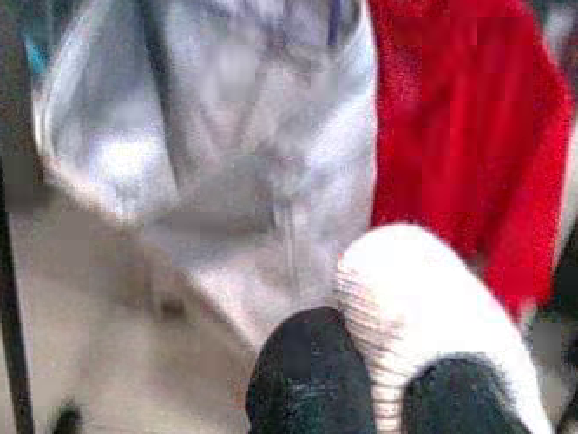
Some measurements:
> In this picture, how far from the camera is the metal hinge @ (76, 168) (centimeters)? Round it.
Not in frame
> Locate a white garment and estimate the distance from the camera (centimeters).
(424, 315), 8 cm
